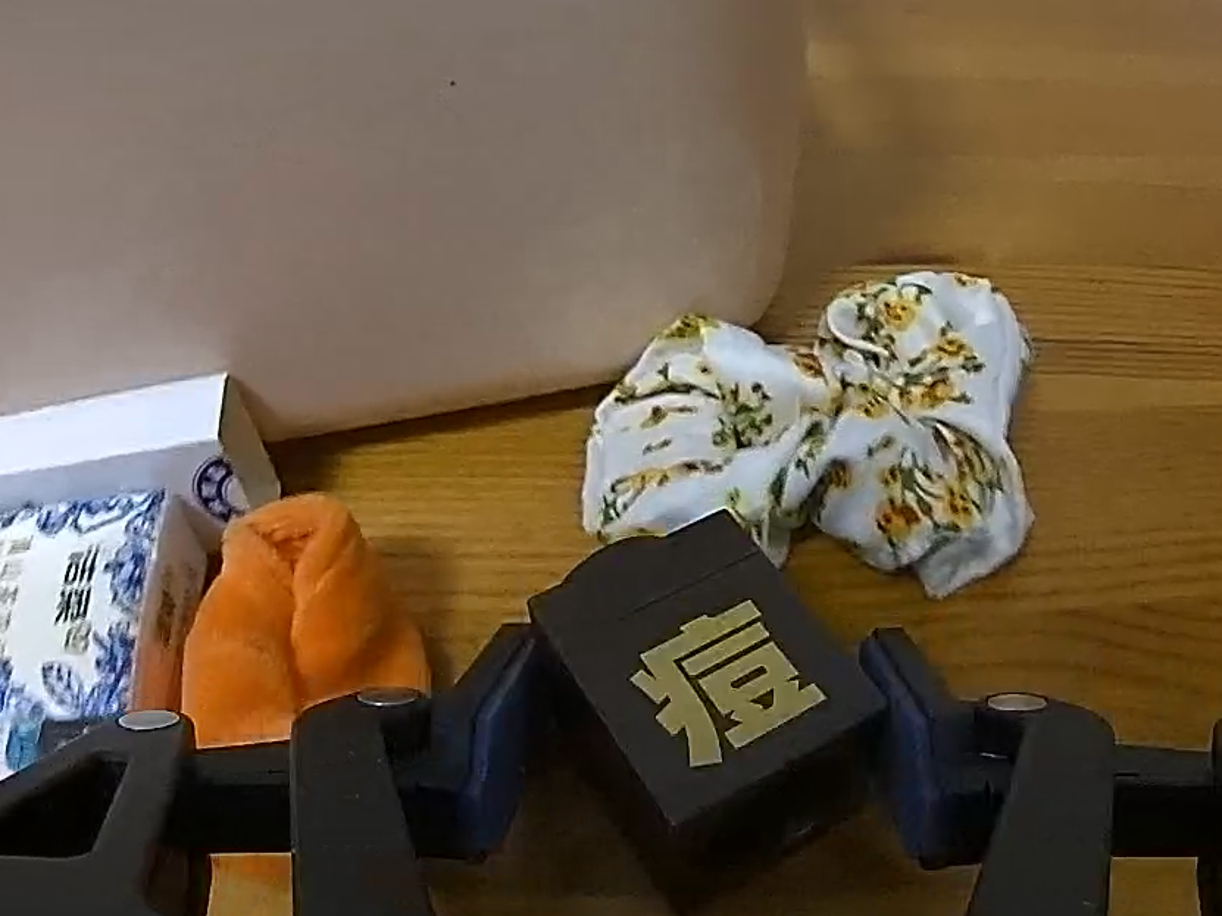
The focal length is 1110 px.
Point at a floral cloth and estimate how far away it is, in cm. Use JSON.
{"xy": [872, 434], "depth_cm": 17.7}
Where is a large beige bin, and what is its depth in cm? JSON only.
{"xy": [365, 62], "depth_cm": 14.7}
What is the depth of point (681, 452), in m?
0.178
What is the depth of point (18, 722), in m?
0.140
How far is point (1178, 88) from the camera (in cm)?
31.5
